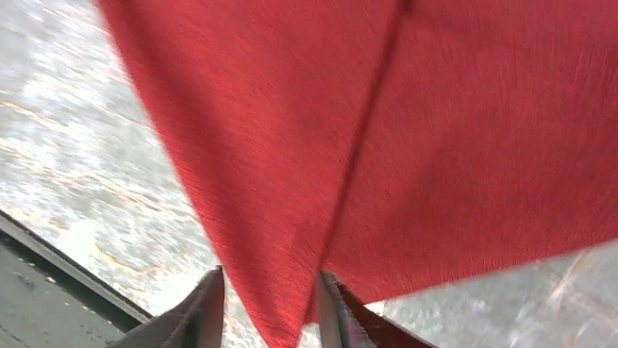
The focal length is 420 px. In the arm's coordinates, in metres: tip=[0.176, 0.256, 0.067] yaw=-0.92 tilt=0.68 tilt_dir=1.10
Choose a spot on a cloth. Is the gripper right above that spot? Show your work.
Cloth: pixel (399, 130)
Spot straight below the gripper: (301, 245)
Gap right in the picture: about 0.039 m
Gap up in the picture: about 0.051 m
Picture right, in the arm's axes = (cos(yaw), sin(yaw)) = (cos(-0.92), sin(-0.92)) = (0.606, -0.796)
Picture up, in the arm's axes = (-sin(yaw), cos(yaw)) = (0.796, 0.606)
Move = gap right * picture right + gap up * picture up = 0.039 * (0.606, -0.796) + 0.051 * (0.796, 0.606) = (0.064, 0.000) m
Goal = tip + move = (0.176, 0.256) + (0.064, 0.000) = (0.240, 0.256) m
Length of the move = sqrt(0.064^2 + 0.000^2) = 0.064 m
Lined up (within 0.02 m)? 0.064 >= 0.02, so no
